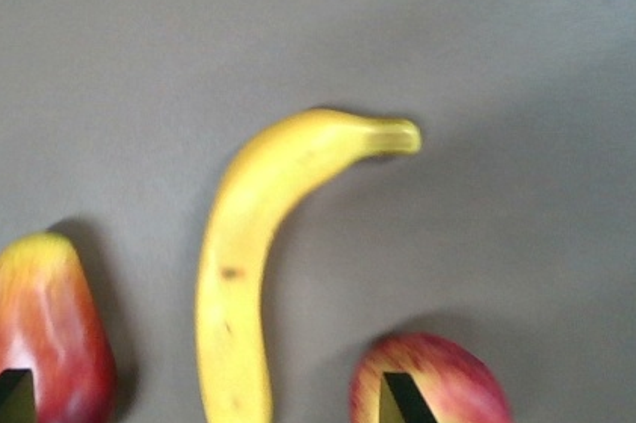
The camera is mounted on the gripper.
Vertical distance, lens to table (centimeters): 30.5
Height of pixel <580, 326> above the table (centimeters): 0.0
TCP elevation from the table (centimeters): 15.0
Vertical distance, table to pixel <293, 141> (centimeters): 3.2
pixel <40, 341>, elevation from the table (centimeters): 5.0
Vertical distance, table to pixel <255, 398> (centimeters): 3.3
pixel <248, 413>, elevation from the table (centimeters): 3.4
